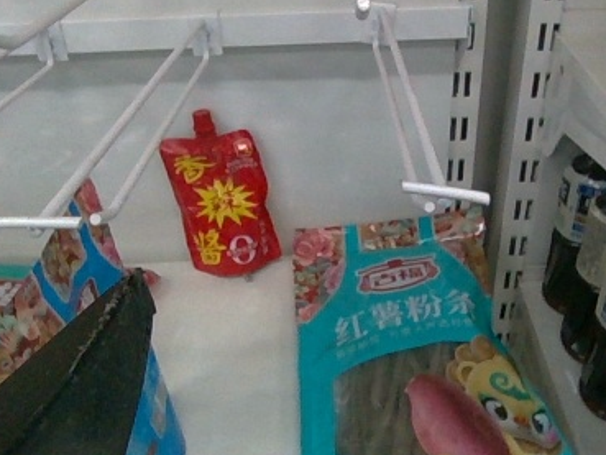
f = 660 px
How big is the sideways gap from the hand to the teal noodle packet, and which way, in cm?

right 5 cm

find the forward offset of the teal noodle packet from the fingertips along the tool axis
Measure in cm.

approximately 26 cm

